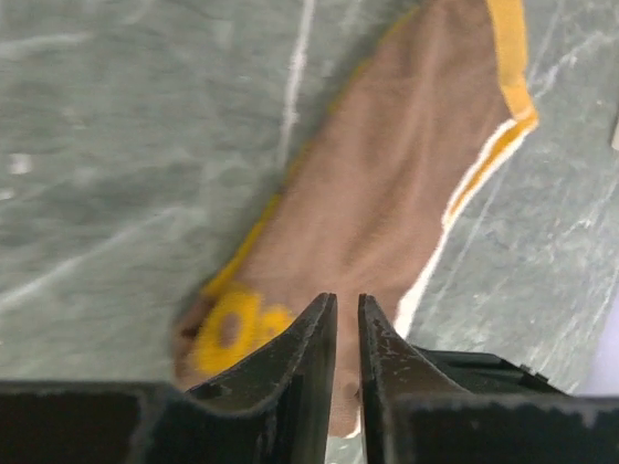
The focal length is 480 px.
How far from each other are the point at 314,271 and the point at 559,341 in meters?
0.44

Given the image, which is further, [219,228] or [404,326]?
[404,326]

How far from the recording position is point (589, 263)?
1.699ft

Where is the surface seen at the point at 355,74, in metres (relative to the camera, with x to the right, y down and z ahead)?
(0.022, -0.074, 0.226)

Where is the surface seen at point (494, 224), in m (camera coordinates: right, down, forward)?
(0.146, -0.006, 0.362)

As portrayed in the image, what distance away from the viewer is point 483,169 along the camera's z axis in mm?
300

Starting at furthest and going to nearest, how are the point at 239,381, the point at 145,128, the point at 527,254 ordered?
1. the point at 527,254
2. the point at 145,128
3. the point at 239,381

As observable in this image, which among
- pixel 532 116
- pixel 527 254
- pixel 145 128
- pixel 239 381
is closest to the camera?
pixel 239 381

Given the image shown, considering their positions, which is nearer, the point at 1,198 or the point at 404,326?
the point at 1,198

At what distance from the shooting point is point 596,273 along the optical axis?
1.780 feet

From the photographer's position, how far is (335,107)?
8.80 inches

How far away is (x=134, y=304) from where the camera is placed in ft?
0.67

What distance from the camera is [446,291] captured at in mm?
347

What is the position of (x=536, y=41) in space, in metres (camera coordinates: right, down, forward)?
(0.161, -0.135, 0.324)

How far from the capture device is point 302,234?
0.734ft

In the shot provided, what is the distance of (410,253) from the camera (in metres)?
0.27

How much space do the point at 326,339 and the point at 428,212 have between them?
0.570 feet

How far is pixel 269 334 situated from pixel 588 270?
17.97 inches

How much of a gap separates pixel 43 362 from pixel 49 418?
18.0 centimetres

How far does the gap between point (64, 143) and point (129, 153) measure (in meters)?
0.02

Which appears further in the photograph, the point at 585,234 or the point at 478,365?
the point at 585,234

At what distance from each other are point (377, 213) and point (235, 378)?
0.17 metres

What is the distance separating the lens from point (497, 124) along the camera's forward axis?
289mm
